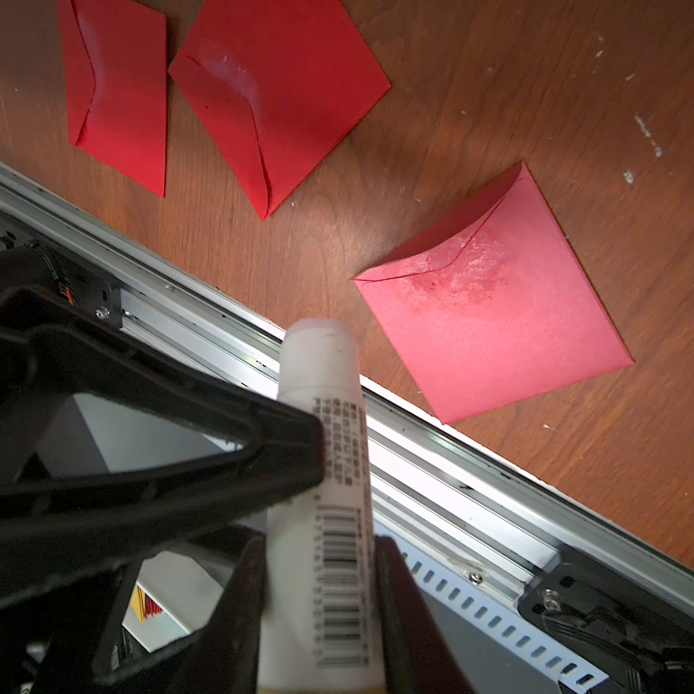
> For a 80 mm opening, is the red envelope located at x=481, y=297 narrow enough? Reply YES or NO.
NO
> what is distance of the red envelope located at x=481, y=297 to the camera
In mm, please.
210 mm
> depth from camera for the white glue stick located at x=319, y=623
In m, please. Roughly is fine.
0.07 m
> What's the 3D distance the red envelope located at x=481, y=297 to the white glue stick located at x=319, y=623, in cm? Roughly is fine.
18 cm
